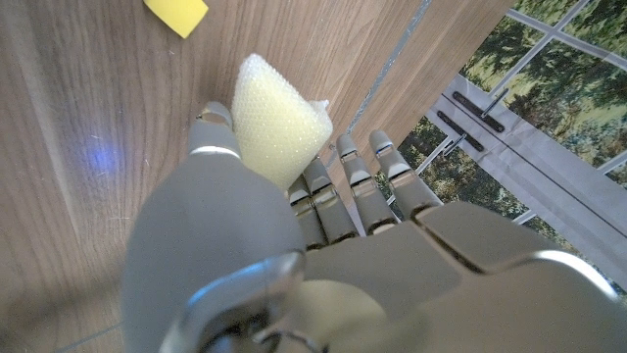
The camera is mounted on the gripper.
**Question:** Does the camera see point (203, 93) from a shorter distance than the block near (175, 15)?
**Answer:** no

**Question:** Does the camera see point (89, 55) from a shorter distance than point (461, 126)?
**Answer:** yes

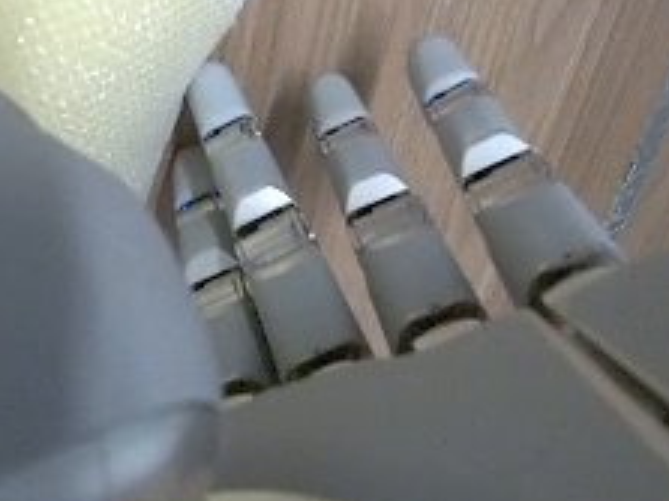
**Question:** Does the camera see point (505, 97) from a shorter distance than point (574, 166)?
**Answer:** yes

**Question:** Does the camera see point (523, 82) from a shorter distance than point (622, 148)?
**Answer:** yes

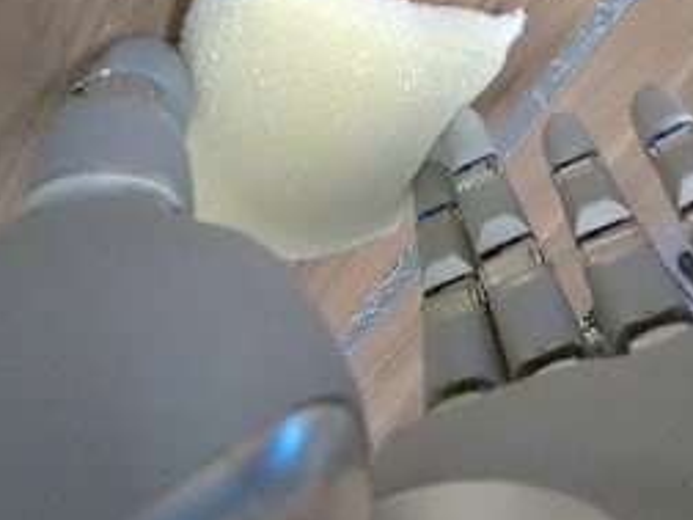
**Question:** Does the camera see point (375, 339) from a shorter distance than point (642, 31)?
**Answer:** no

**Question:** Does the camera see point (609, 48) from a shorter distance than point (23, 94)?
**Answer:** no

